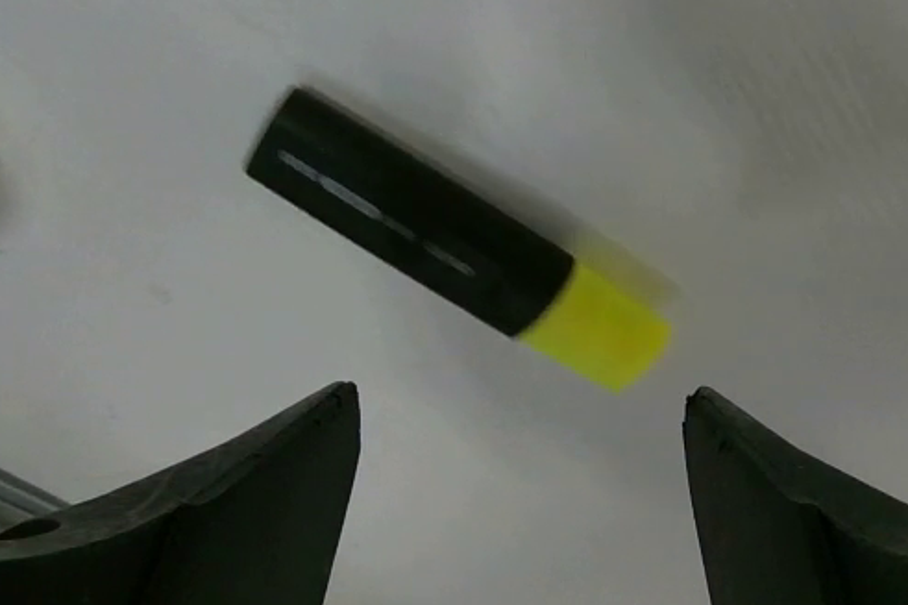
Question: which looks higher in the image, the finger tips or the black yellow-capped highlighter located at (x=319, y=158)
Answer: the black yellow-capped highlighter located at (x=319, y=158)

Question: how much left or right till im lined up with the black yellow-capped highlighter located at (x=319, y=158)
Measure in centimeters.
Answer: 4.2 cm left

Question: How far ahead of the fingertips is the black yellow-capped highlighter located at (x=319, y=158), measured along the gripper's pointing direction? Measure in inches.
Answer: 1.5 in

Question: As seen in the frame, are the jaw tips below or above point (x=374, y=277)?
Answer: below

